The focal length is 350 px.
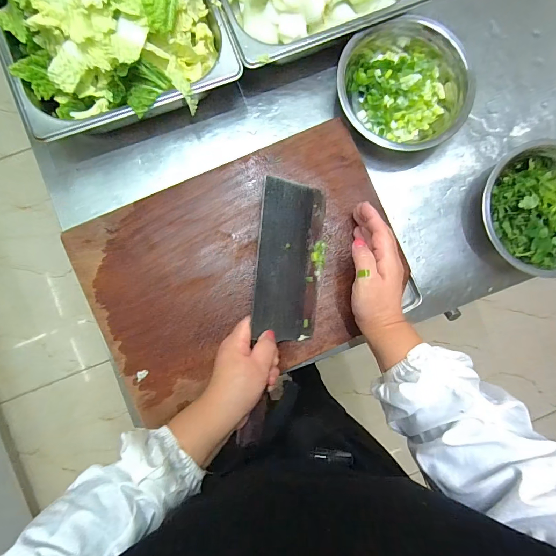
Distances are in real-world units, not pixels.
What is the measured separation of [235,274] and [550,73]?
0.537 metres

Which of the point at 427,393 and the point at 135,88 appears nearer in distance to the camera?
the point at 427,393

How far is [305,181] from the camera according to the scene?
45.4cm

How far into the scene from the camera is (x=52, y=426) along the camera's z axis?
3.866 feet

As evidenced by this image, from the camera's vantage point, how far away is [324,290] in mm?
451

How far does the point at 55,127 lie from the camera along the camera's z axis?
16.03 inches

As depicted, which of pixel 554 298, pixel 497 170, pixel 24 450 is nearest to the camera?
pixel 497 170

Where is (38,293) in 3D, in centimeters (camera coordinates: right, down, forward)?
(-81.7, 5.3, 117.6)

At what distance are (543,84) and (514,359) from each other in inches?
44.89

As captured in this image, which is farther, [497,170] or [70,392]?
[70,392]

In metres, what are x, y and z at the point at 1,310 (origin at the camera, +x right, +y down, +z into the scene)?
(-0.915, 0.109, 1.140)

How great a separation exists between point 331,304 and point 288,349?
81mm

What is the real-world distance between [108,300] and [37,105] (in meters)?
0.250

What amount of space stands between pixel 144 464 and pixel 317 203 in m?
0.337

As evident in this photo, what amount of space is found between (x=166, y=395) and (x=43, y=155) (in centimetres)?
35.3

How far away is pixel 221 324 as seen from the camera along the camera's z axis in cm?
44.6

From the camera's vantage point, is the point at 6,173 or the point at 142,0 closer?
the point at 142,0

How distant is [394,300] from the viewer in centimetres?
36.8

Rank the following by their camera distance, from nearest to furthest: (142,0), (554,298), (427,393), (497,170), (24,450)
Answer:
1. (427,393)
2. (142,0)
3. (497,170)
4. (24,450)
5. (554,298)

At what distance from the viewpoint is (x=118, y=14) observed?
15.09 inches

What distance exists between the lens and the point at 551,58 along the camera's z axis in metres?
0.505

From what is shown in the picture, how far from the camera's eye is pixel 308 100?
0.487 meters

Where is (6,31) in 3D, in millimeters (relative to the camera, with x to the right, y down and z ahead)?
(-320, -291, 408)
